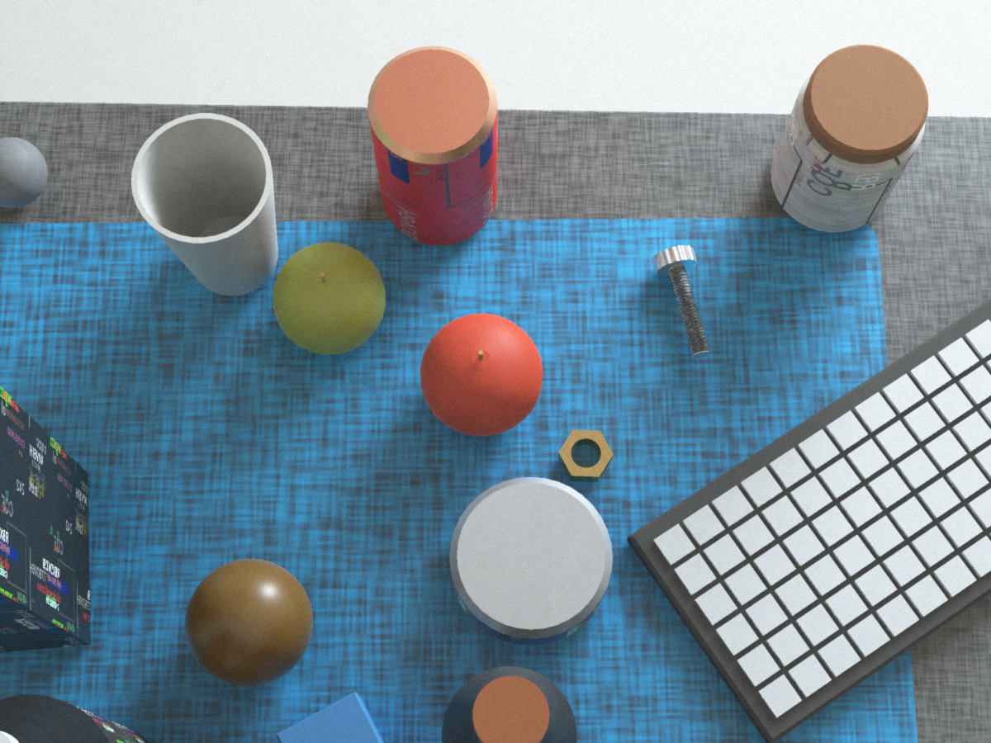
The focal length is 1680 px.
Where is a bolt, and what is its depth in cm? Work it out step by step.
Location: (676, 270)
Opposite edges: (670, 247), (702, 356)
Size in the image = sqrt((702 - 670)^2 + (356 - 247)^2) = 114 px
True size: about 6.3 cm
Depth = focal length * true size / size in the image = 1680 * 6.3 / 114 = 92.8 cm
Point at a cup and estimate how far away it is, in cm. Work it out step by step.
Location: (211, 197)
Opposite edges: (167, 244), (268, 156)
Size in the image = sqrt((268 - 167)^2 + (244 - 156)^2) = 134 px
True size: about 6.8 cm
Depth = focal length * true size / size in the image = 1680 * 6.8 / 134 = 85.3 cm
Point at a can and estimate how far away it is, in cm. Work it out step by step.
Location: (530, 560)
Opposite edges: (531, 477), (531, 645)
Size in the image = 645 - 477 = 168 px
True size: about 8.7 cm
Depth = focal length * true size / size in the image = 1680 * 8.7 / 168 = 87.0 cm
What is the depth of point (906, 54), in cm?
201.7
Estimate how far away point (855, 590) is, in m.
0.888
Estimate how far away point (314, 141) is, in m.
0.980
